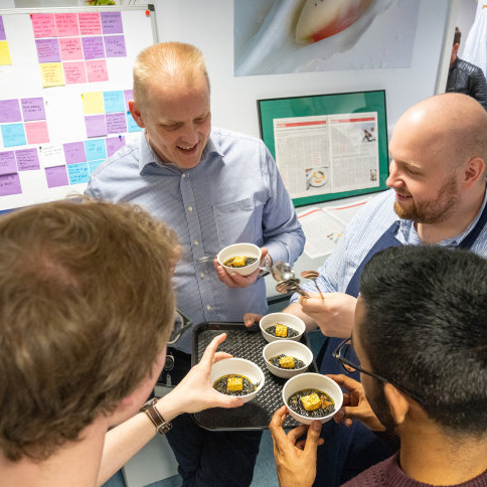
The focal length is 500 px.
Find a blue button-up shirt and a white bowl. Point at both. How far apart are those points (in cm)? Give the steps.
Blue button-up shirt: pixel (208, 214), depth ~ 113.8 cm
White bowl: pixel (314, 384), depth ~ 95.6 cm
Offset across the image ~ 39.8 cm
Depth offset = 113.8 - 95.6 = 18.2 cm
Total distance = sqrt(offset across the image**2 + depth offset**2) = sqrt(39.8**2 + 18.2**2) = 43.8 cm
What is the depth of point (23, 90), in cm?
132.4
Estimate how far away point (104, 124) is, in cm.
143.5
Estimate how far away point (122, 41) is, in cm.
138.0
